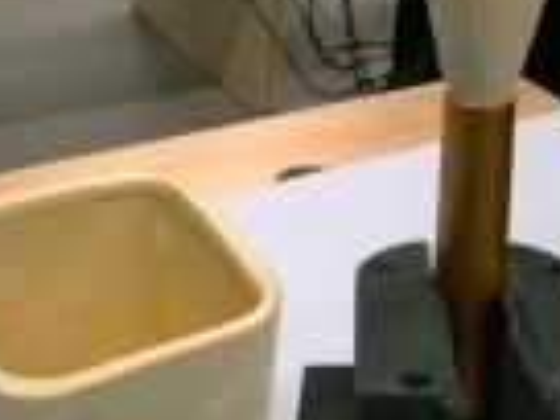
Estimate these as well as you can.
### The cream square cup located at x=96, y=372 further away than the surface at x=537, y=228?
No

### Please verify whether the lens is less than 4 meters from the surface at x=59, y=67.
Yes

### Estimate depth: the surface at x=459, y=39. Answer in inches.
Approx. 3.5 inches

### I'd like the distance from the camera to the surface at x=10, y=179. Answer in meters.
Approx. 0.511 meters

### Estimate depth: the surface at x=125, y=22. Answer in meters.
Approx. 2.152 meters

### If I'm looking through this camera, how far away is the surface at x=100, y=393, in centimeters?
Approx. 21.2 centimeters

